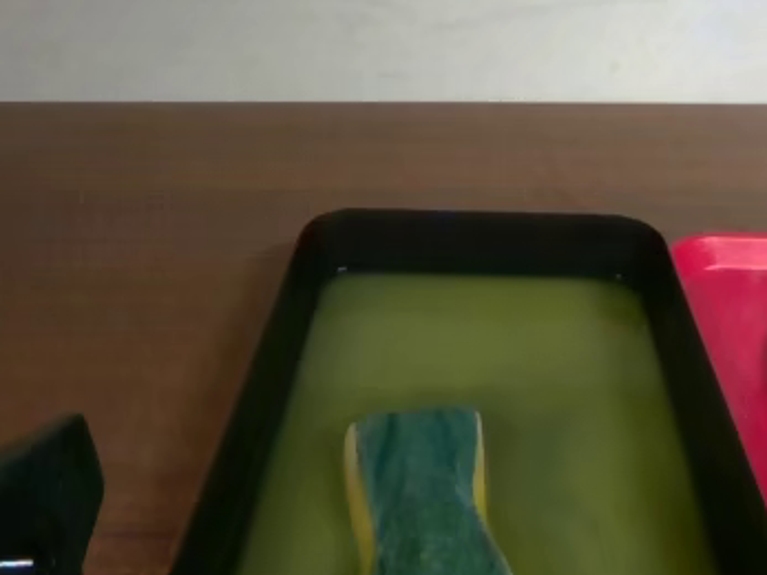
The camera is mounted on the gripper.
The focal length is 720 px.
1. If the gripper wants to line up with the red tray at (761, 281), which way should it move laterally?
right
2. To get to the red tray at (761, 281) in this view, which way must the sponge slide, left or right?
right
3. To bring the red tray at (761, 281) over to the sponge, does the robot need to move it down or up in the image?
down
